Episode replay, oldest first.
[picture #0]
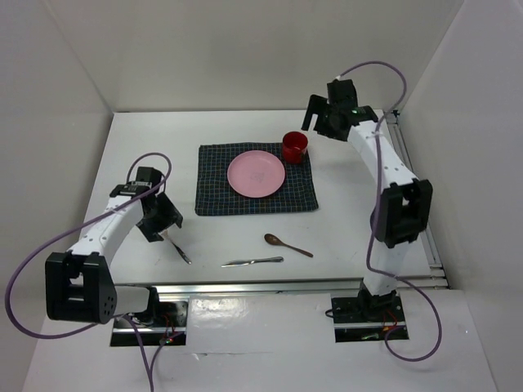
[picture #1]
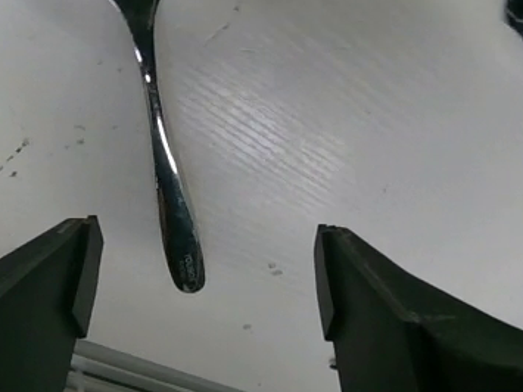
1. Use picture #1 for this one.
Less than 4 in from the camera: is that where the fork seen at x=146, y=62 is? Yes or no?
no
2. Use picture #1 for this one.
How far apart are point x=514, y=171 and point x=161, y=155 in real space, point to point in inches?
6 in
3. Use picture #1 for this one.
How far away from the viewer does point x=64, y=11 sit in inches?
7 in
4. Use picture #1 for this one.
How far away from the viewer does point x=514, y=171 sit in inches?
9 in
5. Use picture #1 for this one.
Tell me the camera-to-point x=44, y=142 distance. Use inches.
8 in
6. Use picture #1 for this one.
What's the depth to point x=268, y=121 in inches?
8 in
